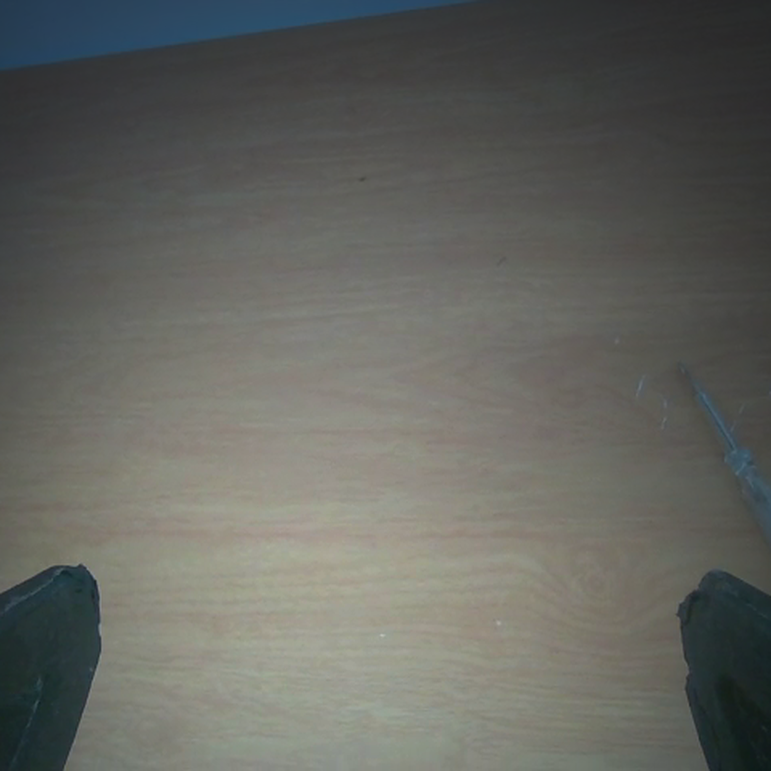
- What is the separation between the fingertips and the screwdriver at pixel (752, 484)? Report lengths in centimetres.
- 28.2 centimetres
